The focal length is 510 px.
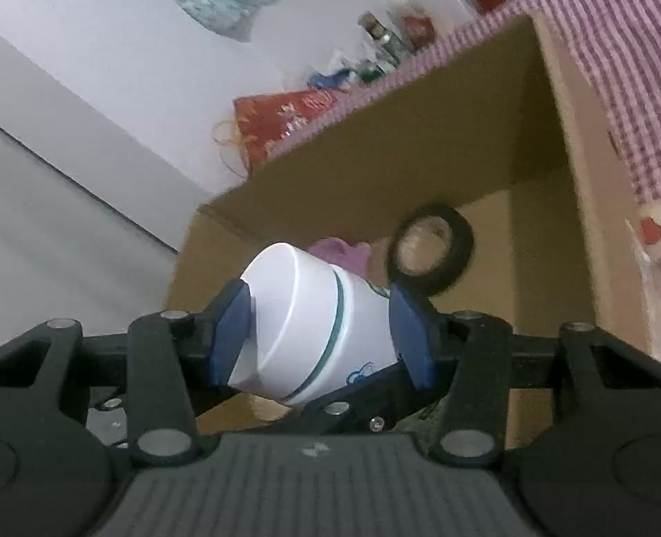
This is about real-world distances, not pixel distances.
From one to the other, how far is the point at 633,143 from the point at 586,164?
148 millimetres

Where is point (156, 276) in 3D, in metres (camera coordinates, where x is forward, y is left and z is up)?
(1.431, 0.498, -0.034)

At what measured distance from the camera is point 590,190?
0.514ft

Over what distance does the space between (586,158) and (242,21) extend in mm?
1488

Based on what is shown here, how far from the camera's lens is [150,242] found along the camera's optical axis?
1421 mm

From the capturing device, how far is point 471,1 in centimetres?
123.2

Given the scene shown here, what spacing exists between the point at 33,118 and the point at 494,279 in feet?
3.826

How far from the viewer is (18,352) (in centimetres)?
7.9

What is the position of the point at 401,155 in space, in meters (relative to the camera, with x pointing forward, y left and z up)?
(0.326, -0.046, 0.073)

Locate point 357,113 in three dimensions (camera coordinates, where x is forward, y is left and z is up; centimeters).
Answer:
(30.3, -1.6, 9.3)

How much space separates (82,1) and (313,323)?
4.255 feet

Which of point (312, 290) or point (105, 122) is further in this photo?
point (105, 122)

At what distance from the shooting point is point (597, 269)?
0.467ft

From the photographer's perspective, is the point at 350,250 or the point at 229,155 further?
the point at 229,155

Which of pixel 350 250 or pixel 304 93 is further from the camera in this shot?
pixel 304 93

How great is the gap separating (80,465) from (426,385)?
6.8 cm

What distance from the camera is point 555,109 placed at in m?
0.266

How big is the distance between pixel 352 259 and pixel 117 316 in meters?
1.116

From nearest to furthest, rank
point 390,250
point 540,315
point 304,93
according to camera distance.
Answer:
point 540,315 < point 390,250 < point 304,93

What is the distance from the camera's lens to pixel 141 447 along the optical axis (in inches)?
2.35

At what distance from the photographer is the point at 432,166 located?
0.328m

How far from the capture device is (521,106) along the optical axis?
10.61 inches

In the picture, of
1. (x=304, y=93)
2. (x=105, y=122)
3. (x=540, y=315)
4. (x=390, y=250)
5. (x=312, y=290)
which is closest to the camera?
(x=312, y=290)
